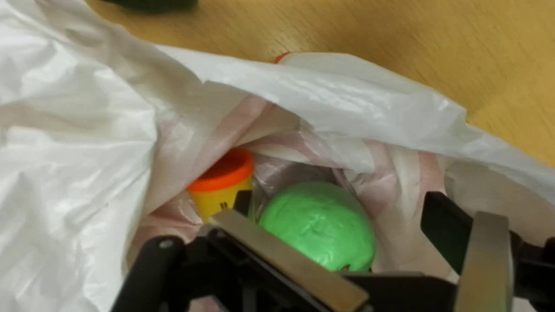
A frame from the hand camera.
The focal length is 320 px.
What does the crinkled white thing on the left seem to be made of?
It seems to be made of thin plastic.
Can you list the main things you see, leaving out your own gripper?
White bag, green rounded object, yellow tub with orange lid, tabletop
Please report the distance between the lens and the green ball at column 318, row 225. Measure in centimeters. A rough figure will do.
approx. 18 cm
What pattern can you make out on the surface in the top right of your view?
It has a light brown wood-grain pattern.
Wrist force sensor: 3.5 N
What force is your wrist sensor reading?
3.5 N
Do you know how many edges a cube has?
12 edges
